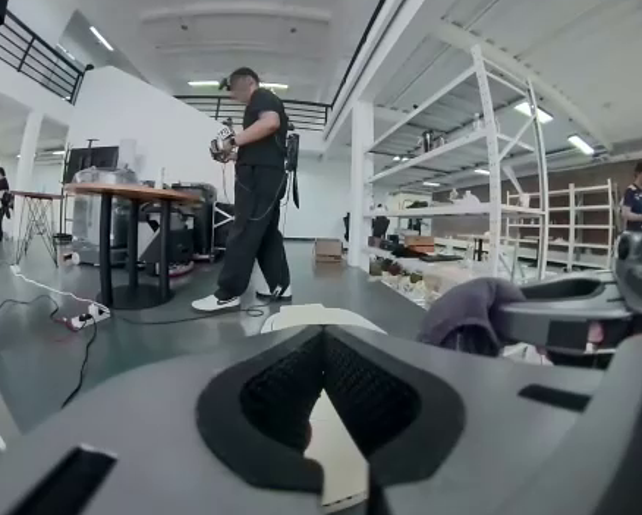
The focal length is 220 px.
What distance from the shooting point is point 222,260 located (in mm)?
2892

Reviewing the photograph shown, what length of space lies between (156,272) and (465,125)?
3318 millimetres

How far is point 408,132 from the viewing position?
1923 millimetres

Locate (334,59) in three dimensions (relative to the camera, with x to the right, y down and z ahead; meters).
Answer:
(0.399, -5.336, 4.526)

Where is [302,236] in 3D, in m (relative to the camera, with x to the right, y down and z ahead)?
(-0.522, -0.576, 6.275)

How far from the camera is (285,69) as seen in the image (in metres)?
5.548

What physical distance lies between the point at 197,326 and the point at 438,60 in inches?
136.77

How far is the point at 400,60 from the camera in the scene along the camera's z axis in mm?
1697

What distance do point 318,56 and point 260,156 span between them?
6.442 metres

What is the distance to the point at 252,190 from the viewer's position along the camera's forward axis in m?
1.308

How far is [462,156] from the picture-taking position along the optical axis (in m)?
1.388

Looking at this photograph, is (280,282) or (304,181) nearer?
(280,282)

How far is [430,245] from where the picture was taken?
7.138ft

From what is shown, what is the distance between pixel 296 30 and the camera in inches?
153.13

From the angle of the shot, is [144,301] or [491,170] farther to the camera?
[144,301]

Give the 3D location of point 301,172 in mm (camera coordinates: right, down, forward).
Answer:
(-570, -2412, 5957)

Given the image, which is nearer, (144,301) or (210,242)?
(144,301)

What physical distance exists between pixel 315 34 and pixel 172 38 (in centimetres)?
423.7

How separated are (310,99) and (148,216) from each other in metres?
7.569

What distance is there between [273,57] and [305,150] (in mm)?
3597

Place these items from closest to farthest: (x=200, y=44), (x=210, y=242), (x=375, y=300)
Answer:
(x=375, y=300), (x=210, y=242), (x=200, y=44)

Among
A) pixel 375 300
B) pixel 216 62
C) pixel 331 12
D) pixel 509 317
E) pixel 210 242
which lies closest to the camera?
pixel 509 317

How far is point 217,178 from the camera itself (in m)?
3.293
